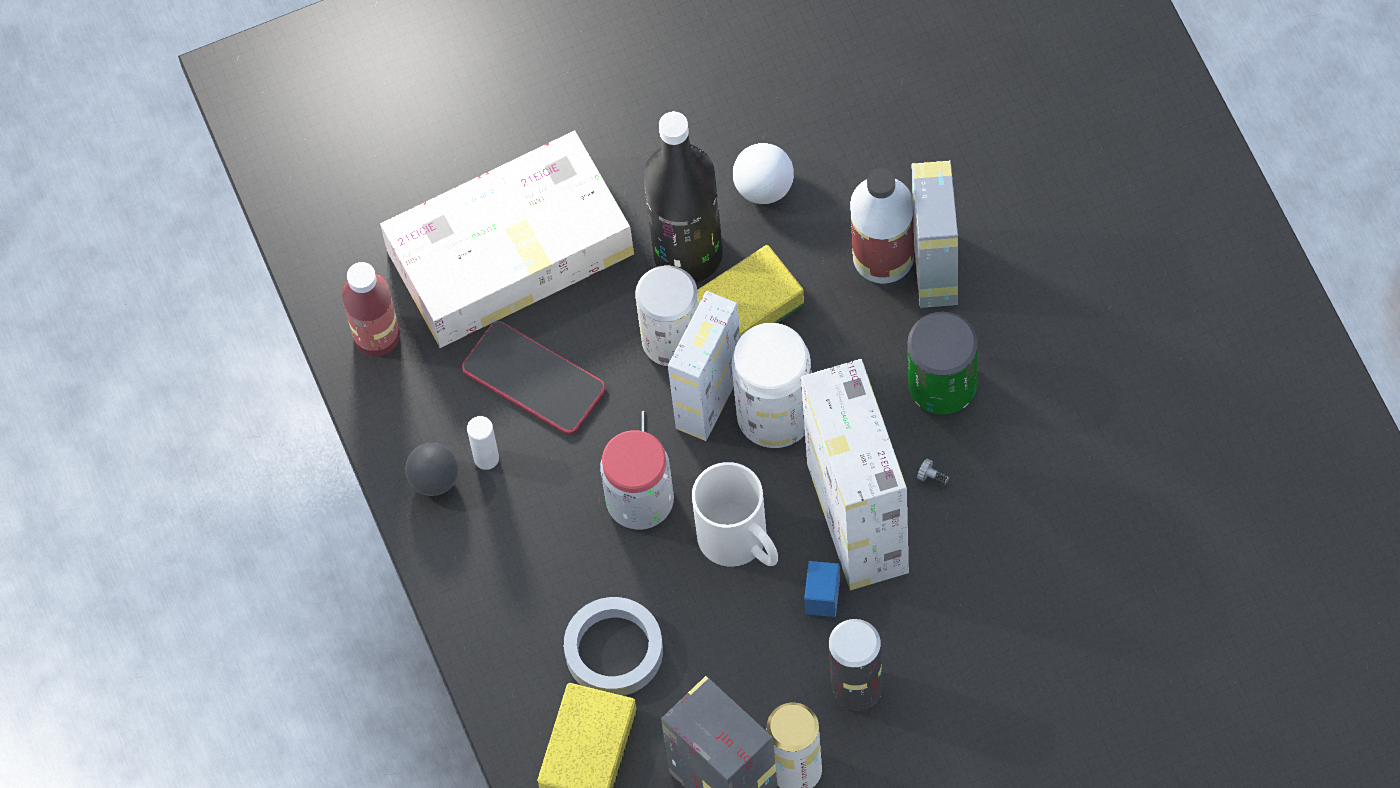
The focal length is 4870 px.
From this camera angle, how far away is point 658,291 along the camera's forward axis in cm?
517.4

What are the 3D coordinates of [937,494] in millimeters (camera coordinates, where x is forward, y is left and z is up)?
(5194, -253, -107)

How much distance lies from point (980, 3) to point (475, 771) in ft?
3.898

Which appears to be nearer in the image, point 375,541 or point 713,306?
point 713,306

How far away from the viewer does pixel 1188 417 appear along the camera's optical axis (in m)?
5.217

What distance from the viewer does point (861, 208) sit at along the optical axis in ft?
16.999

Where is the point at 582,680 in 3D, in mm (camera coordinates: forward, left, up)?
(5103, 123, -300)

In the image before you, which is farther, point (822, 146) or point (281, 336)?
point (281, 336)

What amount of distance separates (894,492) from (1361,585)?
538 millimetres

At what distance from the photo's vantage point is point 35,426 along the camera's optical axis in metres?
6.172

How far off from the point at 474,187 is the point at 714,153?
10.87 inches

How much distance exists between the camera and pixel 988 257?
5.307 metres

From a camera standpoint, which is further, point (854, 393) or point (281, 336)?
point (281, 336)

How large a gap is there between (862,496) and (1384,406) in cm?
63.1

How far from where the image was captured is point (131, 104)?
20.858 feet

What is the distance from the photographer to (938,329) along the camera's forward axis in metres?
5.153

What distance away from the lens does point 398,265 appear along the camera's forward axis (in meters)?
5.303
